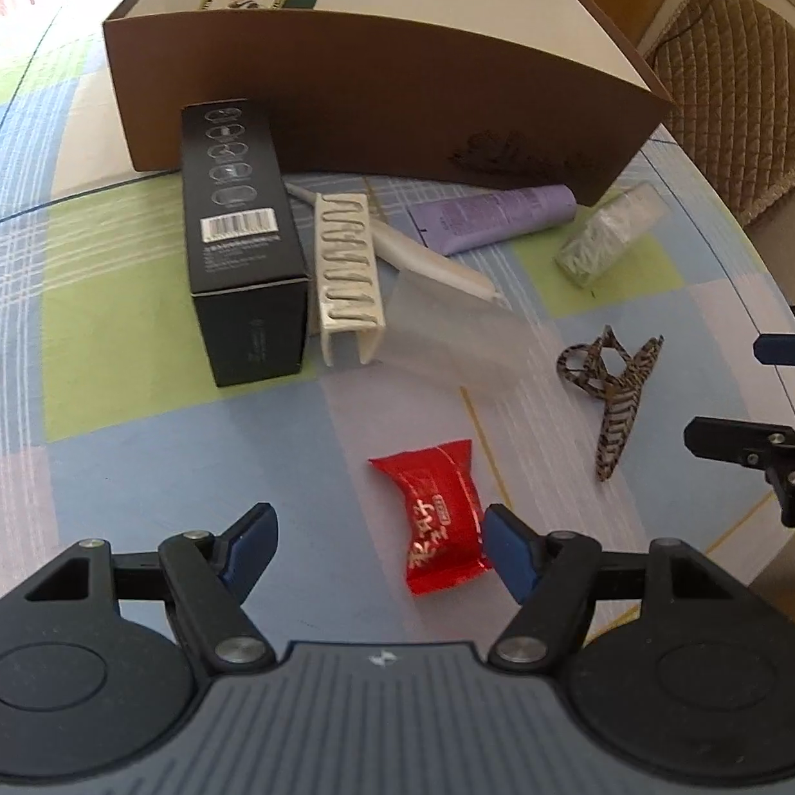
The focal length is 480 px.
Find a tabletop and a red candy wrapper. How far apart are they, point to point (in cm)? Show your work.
Tabletop: pixel (6, 307), depth ≈ 21.0 cm
Red candy wrapper: pixel (438, 512), depth ≈ 19.6 cm
Gap across the image ≈ 26.1 cm
Depth gap = 21.0 - 19.6 = 1.4 cm
Distance = sqrt(gap across the image^2 + depth gap^2) = sqrt(26.1^2 + 1.4^2) = 26.1 cm
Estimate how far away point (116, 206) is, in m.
0.24
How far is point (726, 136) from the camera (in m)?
0.62
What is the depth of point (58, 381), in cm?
20.6
